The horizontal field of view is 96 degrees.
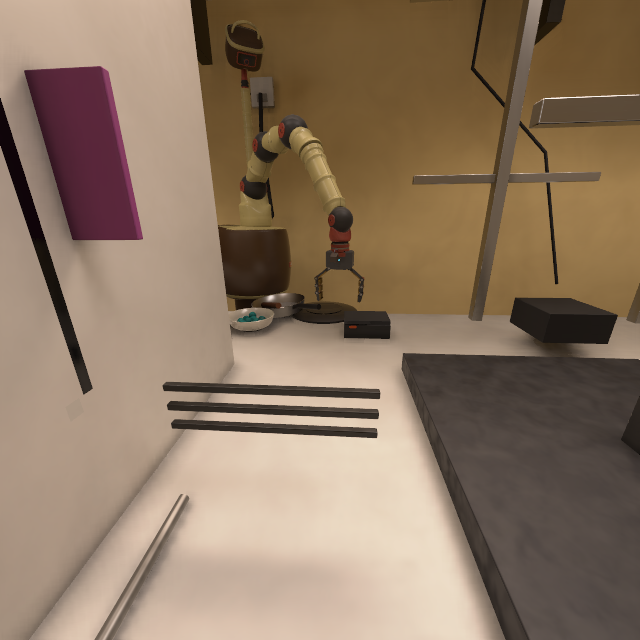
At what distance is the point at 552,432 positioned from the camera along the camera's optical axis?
0.494m

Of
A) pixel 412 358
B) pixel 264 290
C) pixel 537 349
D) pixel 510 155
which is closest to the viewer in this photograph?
pixel 412 358

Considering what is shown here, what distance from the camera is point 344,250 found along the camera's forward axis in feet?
3.131

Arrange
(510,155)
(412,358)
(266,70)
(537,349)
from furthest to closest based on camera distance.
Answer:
(266,70) → (537,349) → (510,155) → (412,358)

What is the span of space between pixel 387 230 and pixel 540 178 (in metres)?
1.054

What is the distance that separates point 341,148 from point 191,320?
1615 millimetres

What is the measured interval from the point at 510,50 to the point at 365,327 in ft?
5.883

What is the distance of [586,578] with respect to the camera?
0.967 feet

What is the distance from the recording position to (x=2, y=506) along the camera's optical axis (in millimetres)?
266

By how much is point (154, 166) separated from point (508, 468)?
2.384 ft

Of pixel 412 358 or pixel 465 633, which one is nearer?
pixel 465 633

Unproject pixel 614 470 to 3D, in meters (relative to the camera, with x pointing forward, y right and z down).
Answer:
(0.419, 0.430, 0.220)

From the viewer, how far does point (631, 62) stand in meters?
1.519

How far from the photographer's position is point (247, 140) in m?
1.499

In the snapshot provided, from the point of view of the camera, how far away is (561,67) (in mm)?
1548

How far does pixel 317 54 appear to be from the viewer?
63.40 inches

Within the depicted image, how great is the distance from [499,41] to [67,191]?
2196 mm

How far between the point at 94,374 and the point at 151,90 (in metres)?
0.449

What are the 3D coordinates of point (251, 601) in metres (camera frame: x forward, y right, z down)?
(0.319, -0.076, 0.313)

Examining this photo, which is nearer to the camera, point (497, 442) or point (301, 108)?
point (497, 442)

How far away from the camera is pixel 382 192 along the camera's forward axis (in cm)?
181.9

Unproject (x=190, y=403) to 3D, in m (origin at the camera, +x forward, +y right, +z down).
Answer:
(0.383, -0.173, 0.111)

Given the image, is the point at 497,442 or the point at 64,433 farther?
the point at 497,442
